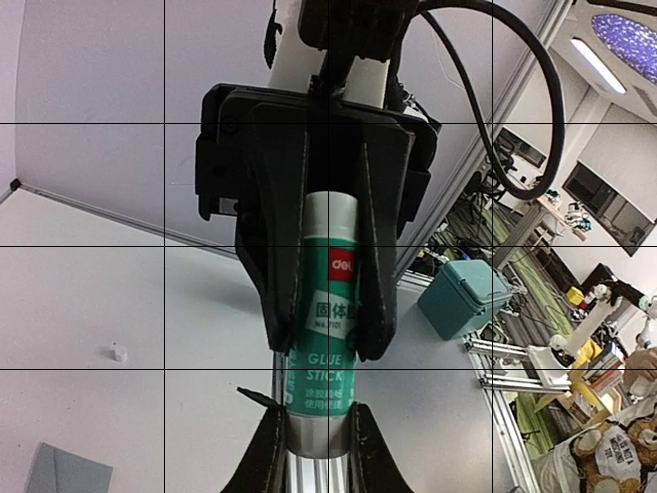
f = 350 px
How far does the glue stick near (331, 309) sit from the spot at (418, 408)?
68.2 cm
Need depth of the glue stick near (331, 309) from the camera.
8.9 cm
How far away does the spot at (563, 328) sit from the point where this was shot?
325.1 cm
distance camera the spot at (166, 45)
55.1 cm
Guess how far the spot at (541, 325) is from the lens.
306.8 cm
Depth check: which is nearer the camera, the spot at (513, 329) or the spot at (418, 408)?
the spot at (418, 408)
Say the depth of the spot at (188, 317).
61.8 cm
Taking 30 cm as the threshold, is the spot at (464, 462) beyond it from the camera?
yes
